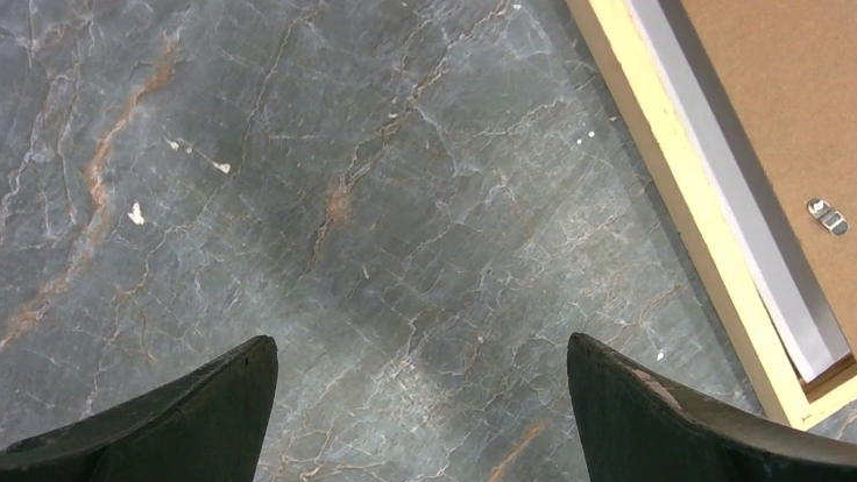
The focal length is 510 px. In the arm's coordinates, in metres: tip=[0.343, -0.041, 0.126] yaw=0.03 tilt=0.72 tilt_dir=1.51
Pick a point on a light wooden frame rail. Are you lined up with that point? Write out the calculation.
Light wooden frame rail: at (800, 404)
Spot straight below the gripper: (403, 280)
Offset right in the image ≈ 0.223 m
Offset up in the image ≈ -0.075 m
Image right, in the arm's axes = (cos(yaw), sin(yaw)) = (cos(0.03), sin(0.03)) = (1.000, 0.030)
Image up, in the arm's axes = (-sin(yaw), cos(yaw)) = (-0.030, 1.000)
Move = offset right * image right + offset up * image up = 0.223 * (1.000, 0.030) + (-0.075) * (-0.030, 1.000) = (0.225, -0.068) m
New position = tip + move = (0.343, -0.041) + (0.225, -0.068) = (0.568, -0.109) m
Length of the move = sqrt(0.225^2 + (-0.068)^2) = 0.235 m
Lined up (within 0.02 m)? 0.235 >= 0.02, so no
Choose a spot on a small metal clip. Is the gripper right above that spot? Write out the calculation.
Small metal clip: at (827, 215)
Spot straight below the gripper: (403, 280)
Offset right in the image ≈ 0.205 m
Offset up in the image ≈ 0.033 m
Image right, in the arm's axes = (cos(yaw), sin(yaw)) = (cos(0.03), sin(0.03)) = (1.000, 0.030)
Image up, in the arm's axes = (-sin(yaw), cos(yaw)) = (-0.030, 1.000)
Move = offset right * image right + offset up * image up = 0.205 * (1.000, 0.030) + 0.033 * (-0.030, 1.000) = (0.204, 0.039) m
New position = tip + move = (0.343, -0.041) + (0.204, 0.039) = (0.547, -0.002) m
Length of the move = sqrt(0.204^2 + 0.039^2) = 0.208 m
Lined up (within 0.02 m)? 0.208 >= 0.02, so no
